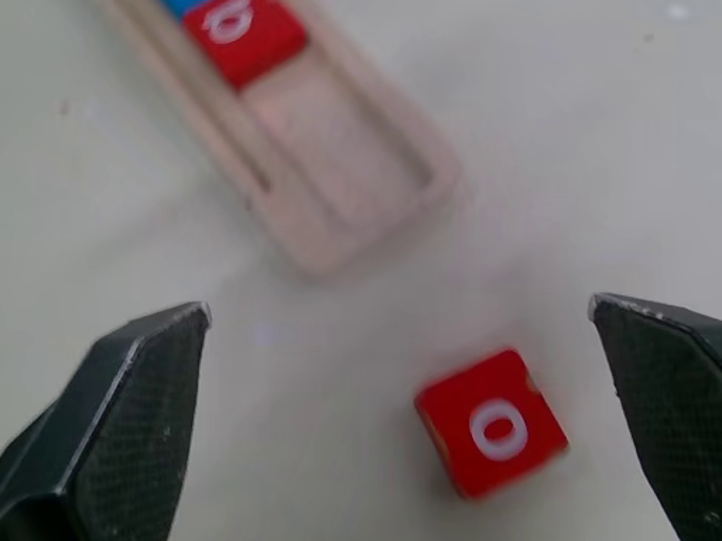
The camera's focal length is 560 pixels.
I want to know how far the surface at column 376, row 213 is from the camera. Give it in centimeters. 16.5 centimeters.
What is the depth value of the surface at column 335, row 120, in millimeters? 176 millimeters.
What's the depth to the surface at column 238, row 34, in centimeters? 18.0 centimeters.
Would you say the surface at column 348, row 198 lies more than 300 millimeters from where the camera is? Nope.
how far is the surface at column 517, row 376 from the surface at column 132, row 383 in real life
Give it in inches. 3.7 inches.
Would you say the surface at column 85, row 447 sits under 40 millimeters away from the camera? Nope.
